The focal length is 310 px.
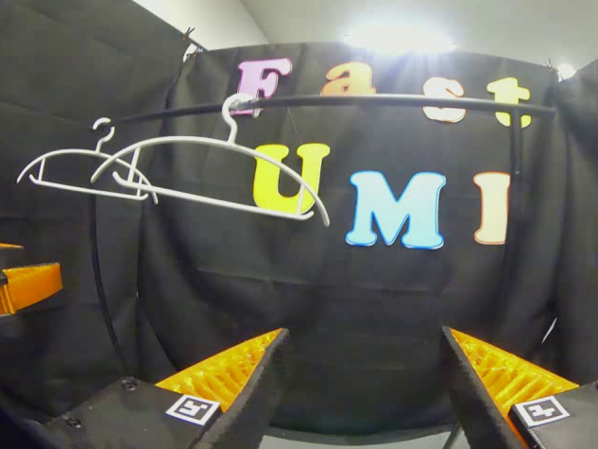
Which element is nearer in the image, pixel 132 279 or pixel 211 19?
pixel 132 279

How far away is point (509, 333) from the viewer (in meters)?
0.84

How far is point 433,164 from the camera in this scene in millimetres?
967

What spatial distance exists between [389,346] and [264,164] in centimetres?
87.3

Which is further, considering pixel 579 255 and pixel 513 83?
pixel 513 83

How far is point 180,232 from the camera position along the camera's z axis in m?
1.12

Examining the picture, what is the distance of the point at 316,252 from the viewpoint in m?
1.03

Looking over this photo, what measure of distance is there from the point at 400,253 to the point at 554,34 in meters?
2.80

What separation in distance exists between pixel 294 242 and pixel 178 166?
1.965 feet

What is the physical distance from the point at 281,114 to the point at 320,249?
24.64 inches

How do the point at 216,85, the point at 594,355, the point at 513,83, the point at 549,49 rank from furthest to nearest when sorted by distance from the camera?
the point at 549,49, the point at 216,85, the point at 513,83, the point at 594,355

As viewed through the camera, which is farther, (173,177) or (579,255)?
(173,177)

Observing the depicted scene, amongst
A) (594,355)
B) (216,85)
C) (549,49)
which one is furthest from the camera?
(549,49)

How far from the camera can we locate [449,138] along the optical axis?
3.145 feet

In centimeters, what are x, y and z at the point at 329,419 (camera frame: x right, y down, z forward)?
(6.1, 87.0, 96.4)

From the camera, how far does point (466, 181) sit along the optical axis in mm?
927

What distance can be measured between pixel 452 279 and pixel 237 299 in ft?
2.47

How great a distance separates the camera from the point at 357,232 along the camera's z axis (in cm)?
100.9

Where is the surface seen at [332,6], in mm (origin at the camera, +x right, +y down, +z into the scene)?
(154, -2227, 2071)

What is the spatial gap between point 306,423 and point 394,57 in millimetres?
1768

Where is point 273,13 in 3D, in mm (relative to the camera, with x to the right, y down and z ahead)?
(-409, -2322, 2325)

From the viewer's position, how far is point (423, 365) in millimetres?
918

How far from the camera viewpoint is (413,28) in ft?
7.04
